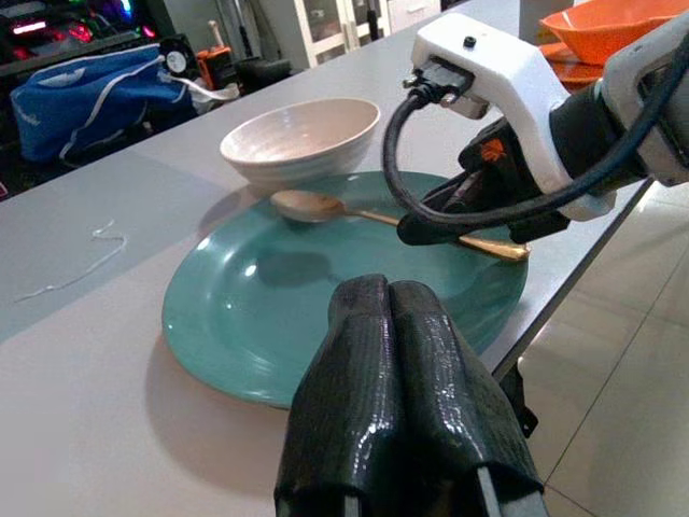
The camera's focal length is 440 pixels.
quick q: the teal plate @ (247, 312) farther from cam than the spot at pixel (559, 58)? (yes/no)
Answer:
No
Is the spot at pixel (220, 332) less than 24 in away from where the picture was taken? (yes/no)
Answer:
Yes
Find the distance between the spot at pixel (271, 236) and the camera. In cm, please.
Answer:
34.0 cm
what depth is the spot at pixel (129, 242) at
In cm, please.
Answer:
41.7 cm
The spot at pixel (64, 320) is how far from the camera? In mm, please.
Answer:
334 mm
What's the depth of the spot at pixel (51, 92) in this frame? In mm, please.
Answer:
705 mm
